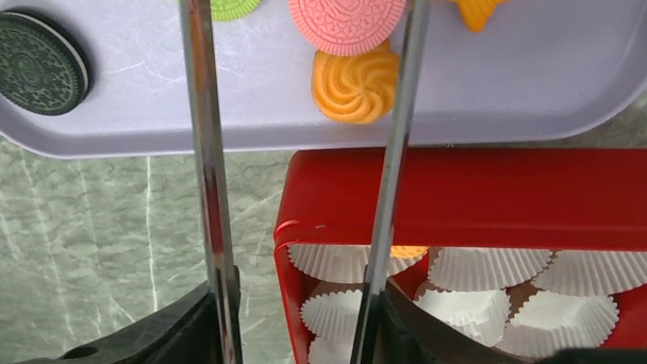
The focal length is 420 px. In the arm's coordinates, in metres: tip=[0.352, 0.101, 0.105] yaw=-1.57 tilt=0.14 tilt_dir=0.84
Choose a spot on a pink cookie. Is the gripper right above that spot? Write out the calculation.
Pink cookie: at (345, 12)
Going straight down, the gripper lands at: (320, 151)
Gap right in the picture ≈ 0.009 m
Gap up in the picture ≈ 0.065 m
Picture right, in the arm's axes = (cos(yaw), sin(yaw)) = (cos(-1.57), sin(-1.57)) = (0.001, -1.000)
Picture up, in the arm's axes = (-sin(yaw), cos(yaw)) = (1.000, 0.001)
Move = gap right × picture right + gap up × picture up = 0.009 × (0.001, -1.000) + 0.065 × (1.000, 0.001) = (0.065, -0.009) m
Goal = tip + move = (0.352, 0.101) + (0.065, -0.009) = (0.417, 0.092) m
Distance to move = √(0.065² + (-0.009)²) = 0.066 m
Lined up (within 0.02 m)? 0.066 ≥ 0.02, so no
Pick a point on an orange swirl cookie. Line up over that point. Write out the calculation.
Orange swirl cookie: at (352, 86)
Going straight down, the gripper lands at: (320, 151)
Gap right in the picture ≈ 0.014 m
Gap up in the picture ≈ 0.035 m
Picture right, in the arm's axes = (cos(yaw), sin(yaw)) = (cos(-1.57), sin(-1.57)) = (0.001, -1.000)
Picture up, in the arm's axes = (-sin(yaw), cos(yaw)) = (1.000, 0.001)
Move = gap right × picture right + gap up × picture up = 0.014 × (0.001, -1.000) + 0.035 × (1.000, 0.001) = (0.035, -0.014) m
Goal = tip + move = (0.352, 0.101) + (0.035, -0.014) = (0.387, 0.087) m
Distance to move = √(0.035² + (-0.014)²) = 0.038 m
Lined up before moving (within 0.02 m)? 0.038 ≥ 0.02, so no
